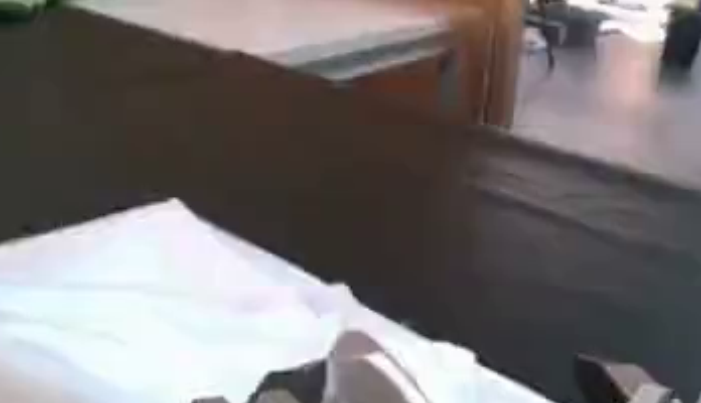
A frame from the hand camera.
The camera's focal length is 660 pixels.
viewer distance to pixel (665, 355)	0.291 m
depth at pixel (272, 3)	1.037 m
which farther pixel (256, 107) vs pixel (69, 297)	pixel (256, 107)
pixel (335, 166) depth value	0.478 m
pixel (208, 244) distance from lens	0.339 m
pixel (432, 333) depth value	0.304 m
